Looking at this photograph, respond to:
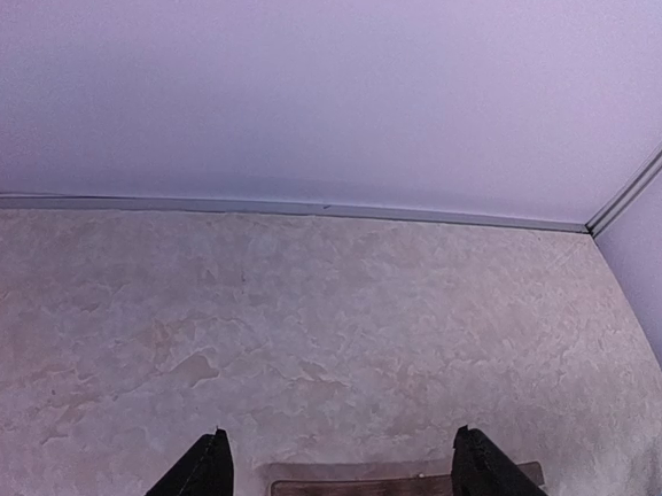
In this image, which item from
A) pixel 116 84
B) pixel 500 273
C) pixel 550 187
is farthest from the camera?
pixel 550 187

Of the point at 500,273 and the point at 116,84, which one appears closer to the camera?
the point at 116,84

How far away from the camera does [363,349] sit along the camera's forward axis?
16.33 inches

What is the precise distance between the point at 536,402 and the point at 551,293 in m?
0.208

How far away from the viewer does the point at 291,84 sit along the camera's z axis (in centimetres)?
40.2

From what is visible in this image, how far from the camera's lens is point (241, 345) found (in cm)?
37.6

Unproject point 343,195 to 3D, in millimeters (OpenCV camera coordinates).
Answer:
(17, -72, 560)

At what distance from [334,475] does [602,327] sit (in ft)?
1.725

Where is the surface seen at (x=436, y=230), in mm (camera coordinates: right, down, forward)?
(153, -26, 574)

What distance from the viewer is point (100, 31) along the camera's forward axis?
29.8 centimetres

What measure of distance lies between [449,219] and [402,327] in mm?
237

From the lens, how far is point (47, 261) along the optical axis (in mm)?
354

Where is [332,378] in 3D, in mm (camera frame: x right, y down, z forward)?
(1, 127, 384)

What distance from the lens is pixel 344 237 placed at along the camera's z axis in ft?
1.662

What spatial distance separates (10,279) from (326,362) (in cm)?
34.1

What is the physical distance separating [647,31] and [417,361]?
1.857 feet

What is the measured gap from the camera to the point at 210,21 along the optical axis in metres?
0.325

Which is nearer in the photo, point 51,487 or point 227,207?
point 51,487

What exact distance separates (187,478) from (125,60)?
15.18 inches

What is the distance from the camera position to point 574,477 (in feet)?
1.252

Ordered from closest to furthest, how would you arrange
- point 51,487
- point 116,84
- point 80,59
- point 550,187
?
point 51,487 < point 80,59 < point 116,84 < point 550,187

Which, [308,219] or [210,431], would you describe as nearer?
[210,431]

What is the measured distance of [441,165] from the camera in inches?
21.75
